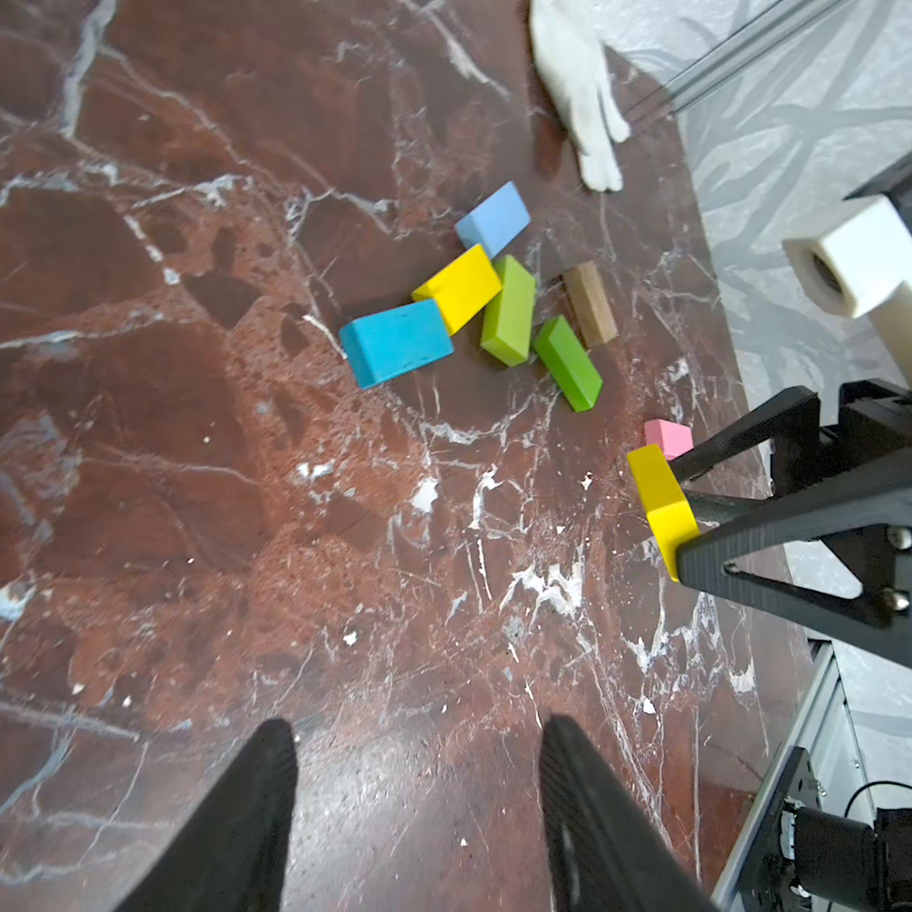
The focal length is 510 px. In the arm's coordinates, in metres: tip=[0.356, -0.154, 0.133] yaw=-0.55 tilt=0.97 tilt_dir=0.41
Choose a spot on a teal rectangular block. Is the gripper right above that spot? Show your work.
Teal rectangular block: at (394, 340)
Going straight down, the gripper lands at: (202, 676)
Gap right in the picture ≈ 0.071 m
Gap up in the picture ≈ 0.142 m
Picture right, in the arm's axes = (cos(yaw), sin(yaw)) = (cos(-0.55), sin(-0.55)) = (0.853, -0.523)
Picture up, in the arm's axes = (-sin(yaw), cos(yaw)) = (0.523, 0.853)
Move = gap right · picture right + gap up · picture up = 0.071 · (0.853, -0.523) + 0.142 · (0.523, 0.853) = (0.135, 0.084) m
New position = tip + move = (0.356, -0.154) + (0.135, 0.084) = (0.491, -0.070) m
Distance to move = √(0.135² + 0.084²) = 0.159 m
Lined up (within 0.02 m)? 0.159 ≥ 0.02, so no
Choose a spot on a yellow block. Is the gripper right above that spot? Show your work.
Yellow block: at (464, 286)
Going straight down, the gripper lands at: (202, 676)
Gap right in the picture ≈ 0.120 m
Gap up in the picture ≈ 0.190 m
Picture right, in the arm's axes = (cos(yaw), sin(yaw)) = (cos(-0.55), sin(-0.55)) = (0.853, -0.523)
Picture up, in the arm's axes = (-sin(yaw), cos(yaw)) = (0.523, 0.853)
Move = gap right · picture right + gap up · picture up = 0.120 · (0.853, -0.523) + 0.190 · (0.523, 0.853) = (0.202, 0.099) m
New position = tip + move = (0.356, -0.154) + (0.202, 0.099) = (0.558, -0.055) m
Distance to move = √(0.202² + 0.099²) = 0.225 m
Lined up (within 0.02 m)? 0.225 ≥ 0.02, so no
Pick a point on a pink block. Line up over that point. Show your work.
Pink block: at (667, 429)
Going straight down, the gripper lands at: (202, 676)
Gap right in the picture ≈ 0.369 m
Gap up in the picture ≈ 0.162 m
Picture right, in the arm's axes = (cos(yaw), sin(yaw)) = (cos(-0.55), sin(-0.55)) = (0.853, -0.523)
Picture up, in the arm's axes = (-sin(yaw), cos(yaw)) = (0.523, 0.853)
Move = gap right · picture right + gap up · picture up = 0.369 · (0.853, -0.523) + 0.162 · (0.523, 0.853) = (0.399, -0.055) m
New position = tip + move = (0.356, -0.154) + (0.399, -0.055) = (0.755, -0.209) m
Distance to move = √(0.399² + (-0.055)²) = 0.403 m
Lined up already (within 0.02 m)? 0.403 ≥ 0.02, so no
